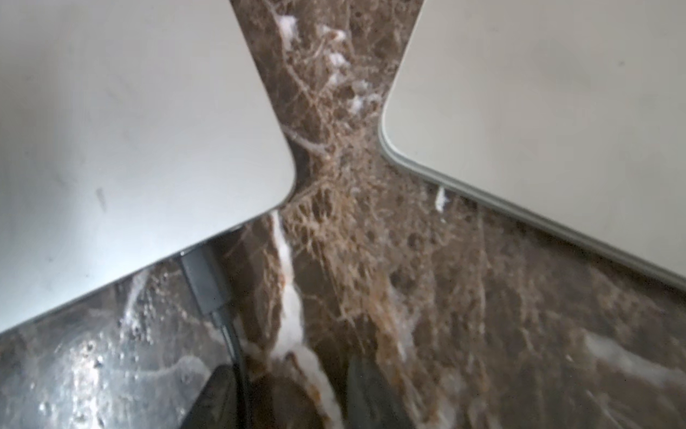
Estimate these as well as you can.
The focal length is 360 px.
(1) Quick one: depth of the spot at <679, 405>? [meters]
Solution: ~0.11 m
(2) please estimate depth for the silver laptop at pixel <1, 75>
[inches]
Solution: ~3 in
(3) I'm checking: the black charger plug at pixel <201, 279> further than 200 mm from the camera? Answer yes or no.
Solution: no
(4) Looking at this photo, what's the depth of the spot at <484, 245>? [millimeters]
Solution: ~111 mm
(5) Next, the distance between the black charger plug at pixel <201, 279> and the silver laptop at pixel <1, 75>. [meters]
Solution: ~0.08 m
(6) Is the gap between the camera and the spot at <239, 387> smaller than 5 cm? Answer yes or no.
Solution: no
